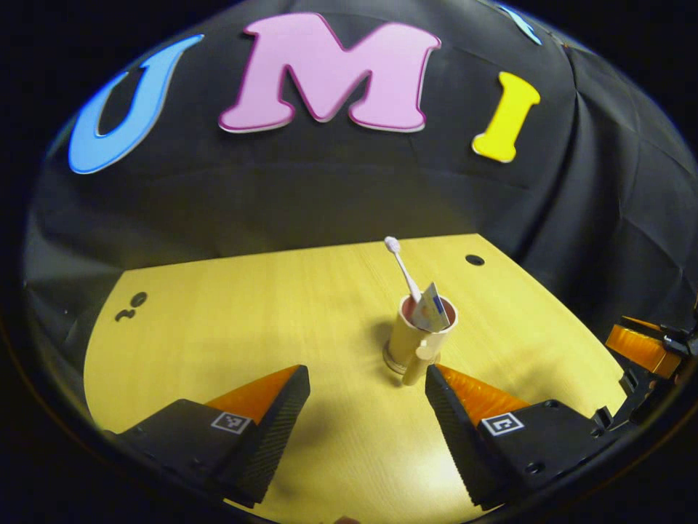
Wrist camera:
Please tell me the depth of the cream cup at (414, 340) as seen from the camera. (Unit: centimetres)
25.3 cm

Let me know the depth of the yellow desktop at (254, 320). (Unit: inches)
15.0 in

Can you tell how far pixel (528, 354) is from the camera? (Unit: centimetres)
30.3 cm

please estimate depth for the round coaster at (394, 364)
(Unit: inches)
12.2 in

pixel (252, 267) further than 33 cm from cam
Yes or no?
Yes

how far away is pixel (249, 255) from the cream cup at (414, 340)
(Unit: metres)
0.434 m

